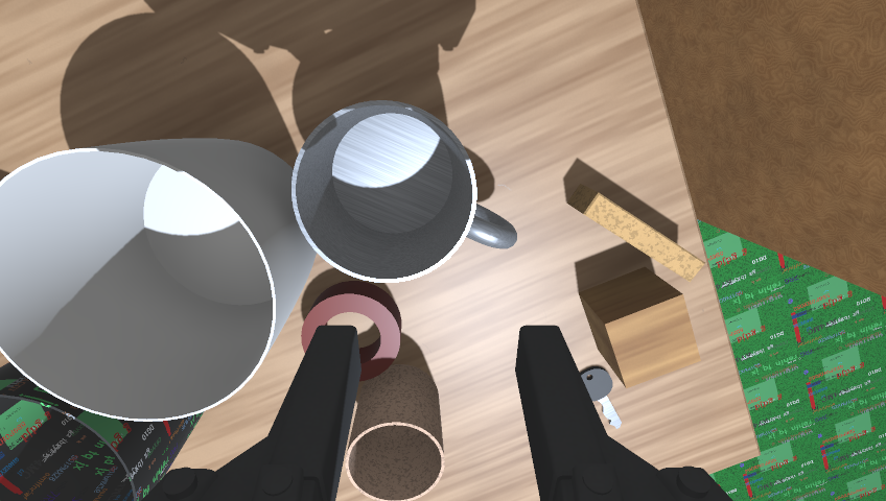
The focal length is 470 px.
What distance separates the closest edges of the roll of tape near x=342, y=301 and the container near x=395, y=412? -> 0.6cm
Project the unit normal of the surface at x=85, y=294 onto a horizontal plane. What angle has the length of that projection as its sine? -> 88°
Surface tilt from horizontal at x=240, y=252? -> 0°
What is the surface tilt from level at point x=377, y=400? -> 89°
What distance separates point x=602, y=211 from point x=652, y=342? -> 7.2cm
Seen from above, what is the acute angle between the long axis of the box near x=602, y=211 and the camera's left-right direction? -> 32°
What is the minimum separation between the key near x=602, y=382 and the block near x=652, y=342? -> 1.1cm
